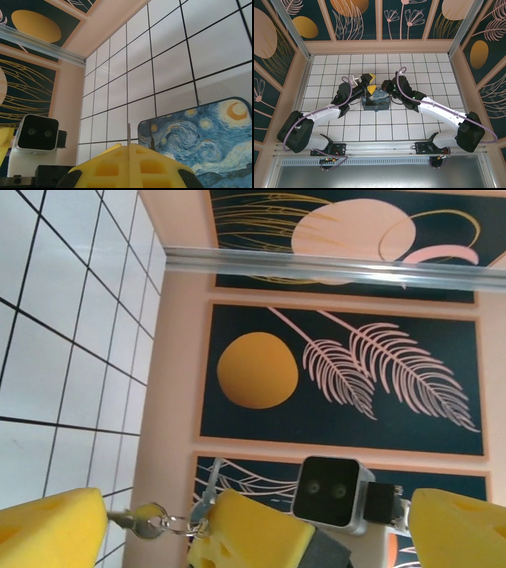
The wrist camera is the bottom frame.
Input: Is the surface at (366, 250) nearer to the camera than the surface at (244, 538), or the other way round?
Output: The surface at (244, 538)
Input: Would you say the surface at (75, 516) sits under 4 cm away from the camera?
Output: Nope
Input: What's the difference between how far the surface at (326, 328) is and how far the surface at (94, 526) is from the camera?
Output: About 69.6 cm
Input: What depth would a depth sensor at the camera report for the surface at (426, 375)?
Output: About 76.1 cm
